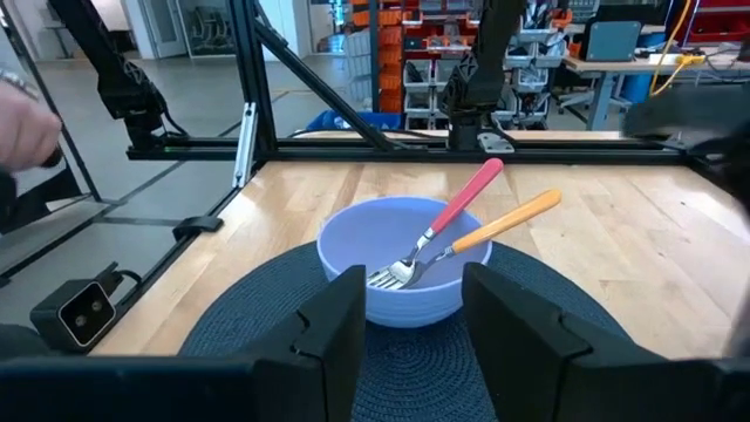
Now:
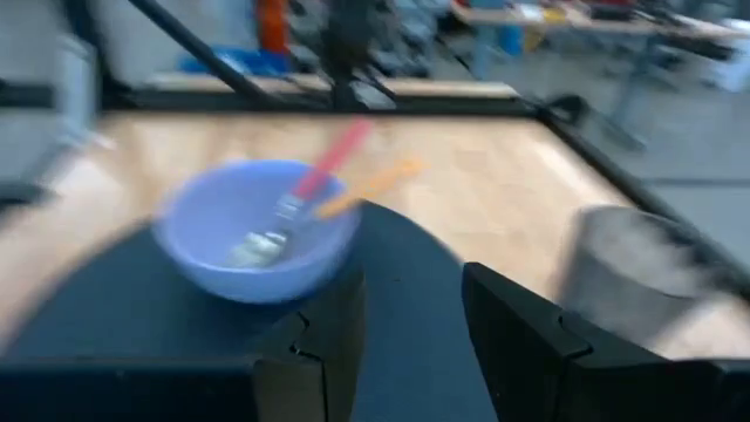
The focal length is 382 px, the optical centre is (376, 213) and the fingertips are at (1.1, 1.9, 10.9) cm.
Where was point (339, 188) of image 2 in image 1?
[471, 223]
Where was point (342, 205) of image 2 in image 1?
[477, 241]
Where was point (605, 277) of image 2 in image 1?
out of view
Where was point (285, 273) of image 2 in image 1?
[414, 299]
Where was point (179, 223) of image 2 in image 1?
[330, 247]
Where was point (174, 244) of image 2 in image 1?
[327, 263]
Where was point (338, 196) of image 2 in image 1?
[471, 231]
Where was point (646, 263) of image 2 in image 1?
out of view
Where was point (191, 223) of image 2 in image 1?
[338, 248]
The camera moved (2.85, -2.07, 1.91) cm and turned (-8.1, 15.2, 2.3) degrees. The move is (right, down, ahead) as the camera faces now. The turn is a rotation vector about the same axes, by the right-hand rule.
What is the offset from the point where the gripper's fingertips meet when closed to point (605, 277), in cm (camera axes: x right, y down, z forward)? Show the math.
In image 1: out of view, so can't triangulate
Estimated depth ~ 24.7 cm
Right of the camera ~ 15.0 cm
Down from the camera ~ 4.2 cm
Offset = (right, down, depth) - fingertips = (15.0, 4.2, 24.7) - (1.1, 1.9, 10.9) = (13.9, 2.3, 13.8) cm
Between the fingers? no
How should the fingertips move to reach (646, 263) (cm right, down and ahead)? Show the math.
In image 1: out of view, so can't triangulate
Estimated depth ~ 27.2 cm
Right of the camera ~ 19.5 cm
Down from the camera ~ 3.6 cm
Offset = (right, down, depth) - fingertips = (19.5, 3.6, 27.2) - (1.1, 1.9, 10.9) = (18.4, 1.7, 16.3) cm
Between the fingers? no
